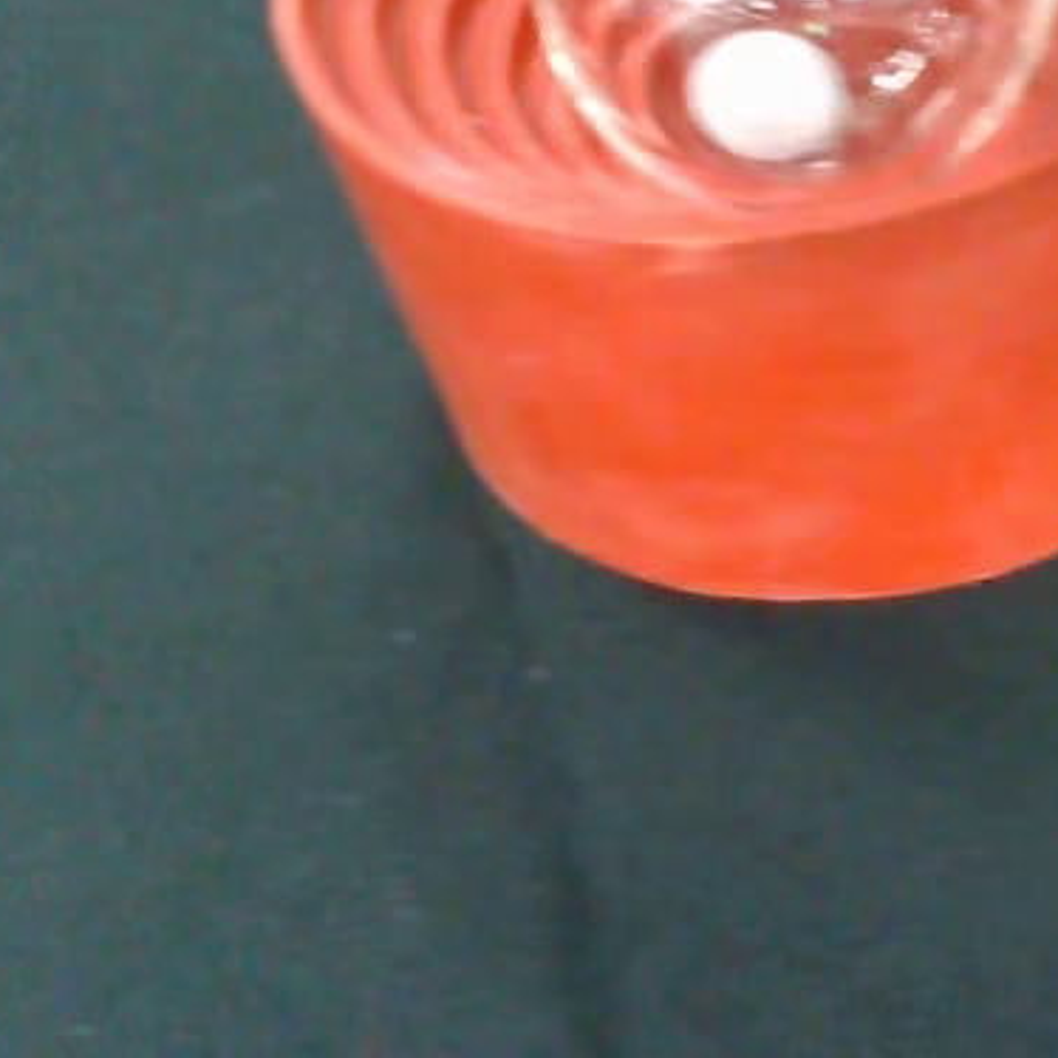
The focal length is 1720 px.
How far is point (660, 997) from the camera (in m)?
0.140
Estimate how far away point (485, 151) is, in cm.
15.2
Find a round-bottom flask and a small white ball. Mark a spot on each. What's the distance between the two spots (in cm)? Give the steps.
Round-bottom flask: at (818, 4), depth ≈ 15.0 cm
Small white ball: at (768, 94), depth ≈ 14.7 cm
Difference across the image ≈ 0.9 cm
Depth difference = 15.0 − 14.7 = 0.3 cm
Distance = √(difference across the image² + depth difference²) = √(0.9² + 0.3²) = 0.9 cm
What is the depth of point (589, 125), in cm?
16.2
